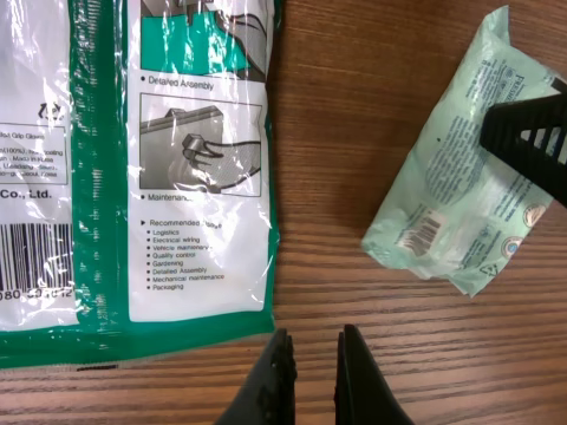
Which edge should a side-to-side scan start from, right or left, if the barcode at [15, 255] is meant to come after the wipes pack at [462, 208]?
right
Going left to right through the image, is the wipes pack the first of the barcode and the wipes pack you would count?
no
